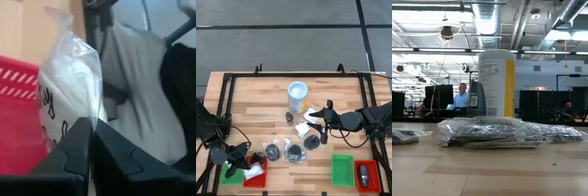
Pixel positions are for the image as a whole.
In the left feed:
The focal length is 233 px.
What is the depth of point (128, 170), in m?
0.060
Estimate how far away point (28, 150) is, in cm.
23.0
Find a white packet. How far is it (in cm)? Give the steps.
Position in the image: (70, 92)
Endpoints: (38, 81), (101, 74)
Size in pixels = sqrt((101 - 38)^2 + (81 - 74)^2) = 63 px
Physical size ≈ 3.3 cm
Distance from the camera = focal length * physical size / size in pixels = 233 * 3.3 / 63 = 12.2 cm
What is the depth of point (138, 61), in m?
0.742
